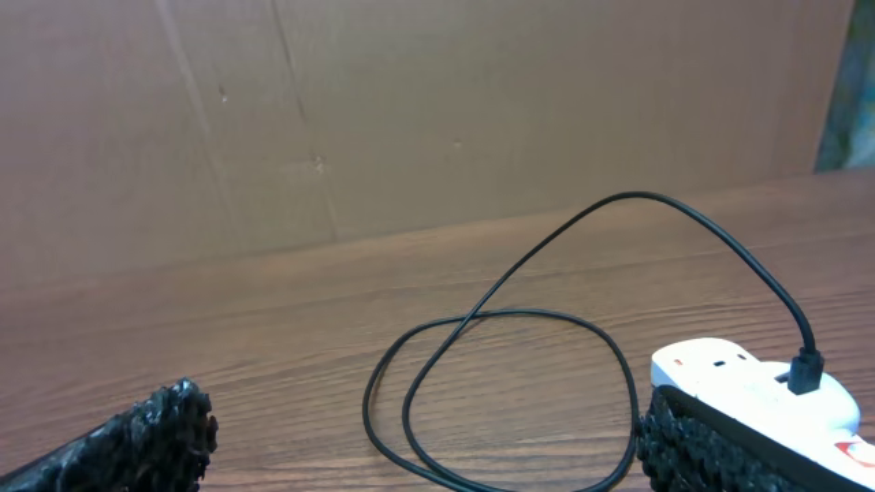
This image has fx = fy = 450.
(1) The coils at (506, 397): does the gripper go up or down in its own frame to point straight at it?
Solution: Down
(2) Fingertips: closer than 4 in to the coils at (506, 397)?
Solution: No
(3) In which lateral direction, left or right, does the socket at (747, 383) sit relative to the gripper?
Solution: Right
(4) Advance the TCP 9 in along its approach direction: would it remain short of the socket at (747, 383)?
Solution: No
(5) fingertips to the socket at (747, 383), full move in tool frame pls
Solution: Right 6.7 in, down 3.9 in, forward 4.6 in
